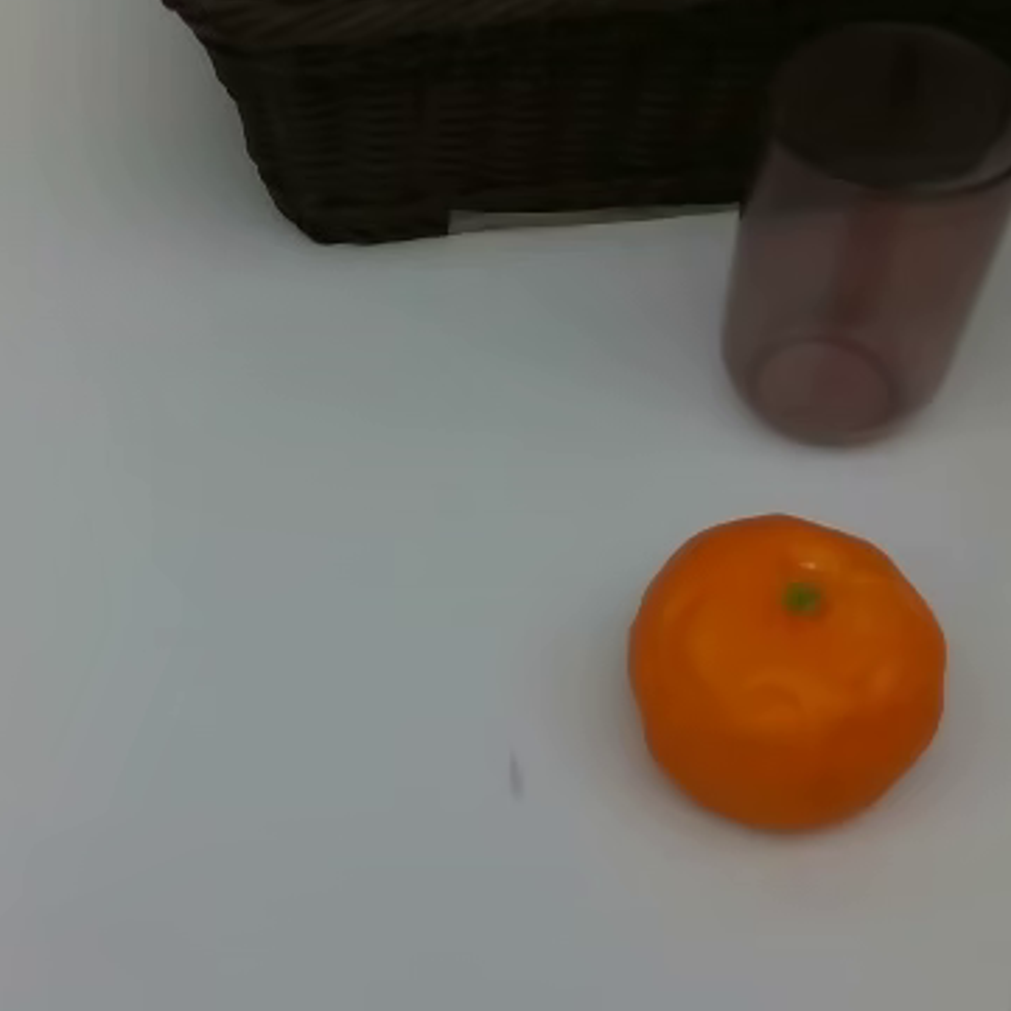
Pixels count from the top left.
Starting at the cup at [877, 236] in the picture, would you move down or up to reach the orange at [788, 673]?
down
Check this for me: is the cup at [877, 236] narrower than 100 mm? Return a boolean.
true
Is the orange at [788, 673] slimmer than 150 mm? Return a boolean.
true
